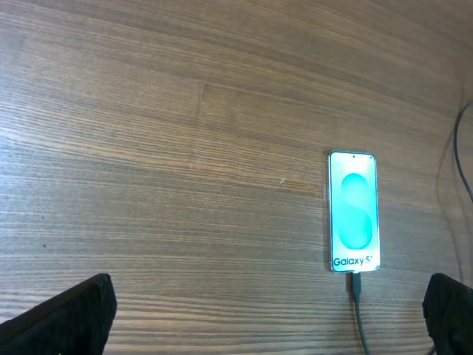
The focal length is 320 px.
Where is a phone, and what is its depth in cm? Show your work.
Location: (354, 201)
Edge pixels: (352, 151), (355, 272)
Size in pixels = sqrt((355 - 352)^2 + (272 - 151)^2) = 121 px
Physical size ≈ 14.6 cm
Depth = focal length * physical size / size in pixels = 320 * 14.6 / 121 = 38.6 cm
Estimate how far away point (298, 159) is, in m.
0.38
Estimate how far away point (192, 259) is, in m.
0.32
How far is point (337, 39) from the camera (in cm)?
42.4
